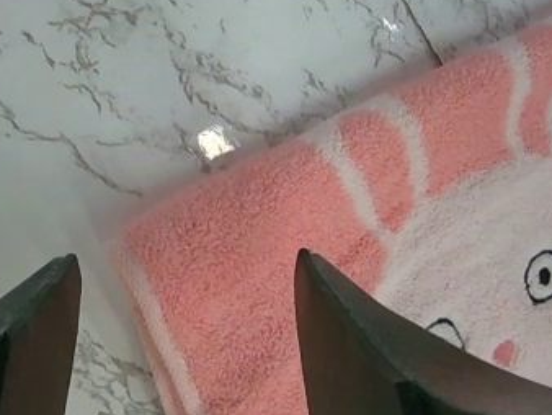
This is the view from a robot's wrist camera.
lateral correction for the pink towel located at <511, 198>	right 116 millimetres
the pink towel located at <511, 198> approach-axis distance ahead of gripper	61 millimetres
